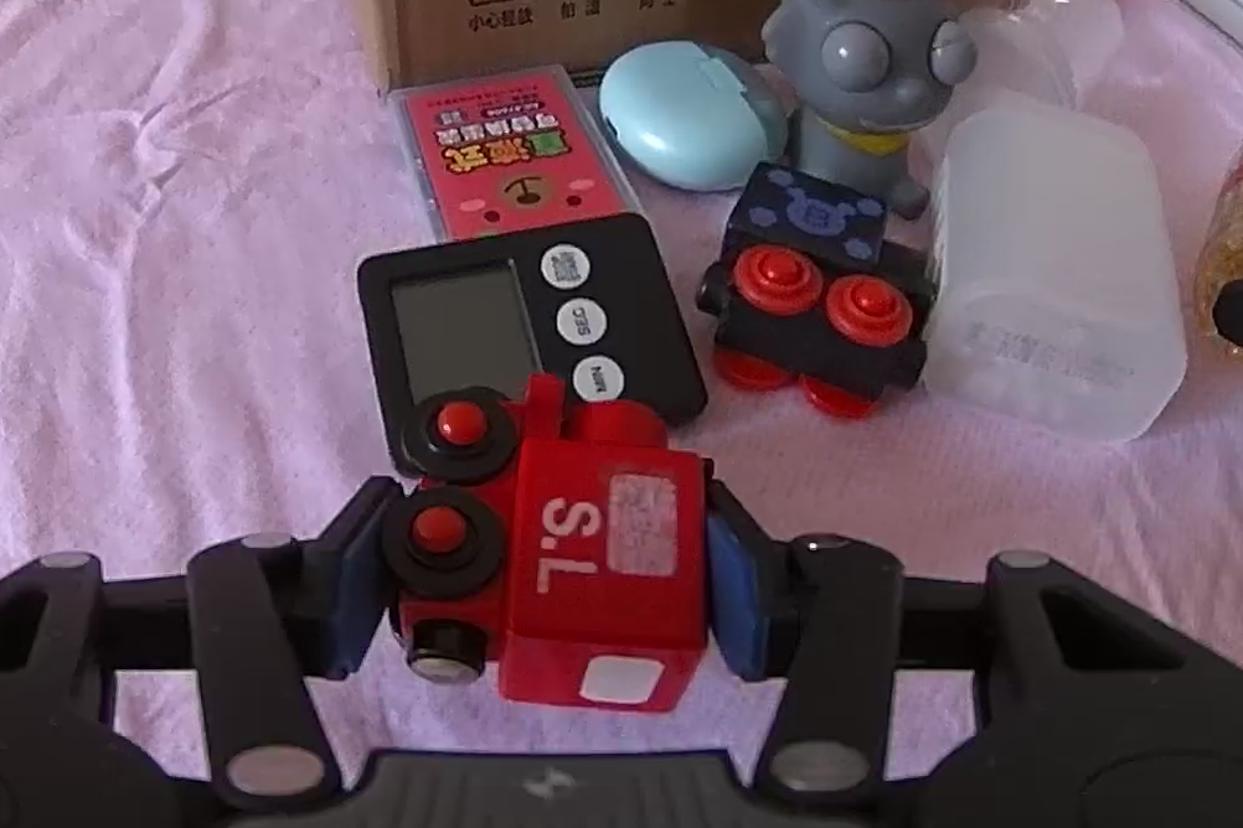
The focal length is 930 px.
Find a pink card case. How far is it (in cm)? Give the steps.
Position in the image: (516, 161)
Edge pixels: (422, 168), (590, 138)
Span in the image = √((590 − 422)² + (168 − 138)²) = 171 px
Physical span ≈ 4.7 cm
Depth = focal length × physical span / span in the image = 930 × 4.7 / 171 = 25.6 cm
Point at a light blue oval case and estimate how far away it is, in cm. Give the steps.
Position in the image: (690, 118)
Edge pixels: (598, 91), (785, 142)
Span in the image = √((785 − 598)² + (142 − 91)²) = 194 px
Physical span ≈ 5.6 cm
Depth = focal length × physical span / span in the image = 930 × 5.6 / 194 = 26.8 cm
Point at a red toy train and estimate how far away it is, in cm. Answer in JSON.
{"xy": [560, 564], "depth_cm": 12.4}
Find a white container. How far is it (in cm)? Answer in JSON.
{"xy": [1056, 267], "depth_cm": 18.1}
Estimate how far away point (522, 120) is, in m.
0.26
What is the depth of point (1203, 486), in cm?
18.5
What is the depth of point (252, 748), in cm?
6.3
